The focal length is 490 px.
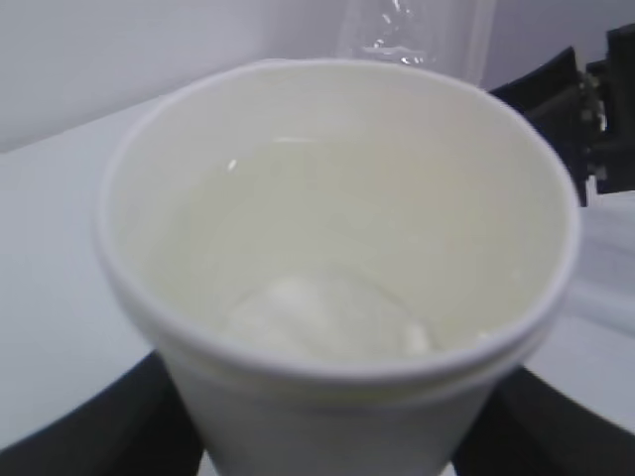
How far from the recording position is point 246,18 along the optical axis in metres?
0.568

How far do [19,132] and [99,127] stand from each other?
0.064m

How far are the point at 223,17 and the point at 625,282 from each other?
0.458m

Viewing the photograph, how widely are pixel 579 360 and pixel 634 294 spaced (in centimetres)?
6.8

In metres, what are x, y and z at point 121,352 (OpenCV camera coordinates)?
(-0.082, 0.055, 0.205)

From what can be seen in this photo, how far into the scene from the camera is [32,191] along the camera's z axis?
1.024ft

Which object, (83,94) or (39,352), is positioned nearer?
(39,352)

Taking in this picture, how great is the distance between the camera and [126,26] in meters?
0.442

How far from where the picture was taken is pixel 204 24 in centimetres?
51.8

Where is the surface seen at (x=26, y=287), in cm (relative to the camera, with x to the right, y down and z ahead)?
(-14.1, 3.2, 23.8)

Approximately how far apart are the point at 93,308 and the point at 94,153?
174mm

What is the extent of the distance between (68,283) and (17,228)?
0.216ft

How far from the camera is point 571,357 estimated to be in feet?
0.755

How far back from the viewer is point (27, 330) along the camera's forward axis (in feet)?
0.702

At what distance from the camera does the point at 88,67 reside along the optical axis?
427 millimetres

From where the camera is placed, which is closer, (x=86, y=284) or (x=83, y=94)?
(x=86, y=284)

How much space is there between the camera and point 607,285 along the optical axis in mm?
274

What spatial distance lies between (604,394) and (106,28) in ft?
1.461

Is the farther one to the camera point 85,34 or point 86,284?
point 85,34

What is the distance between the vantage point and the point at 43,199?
0.305 meters

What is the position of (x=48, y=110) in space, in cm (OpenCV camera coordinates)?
(-22.5, -9.3, 41.2)
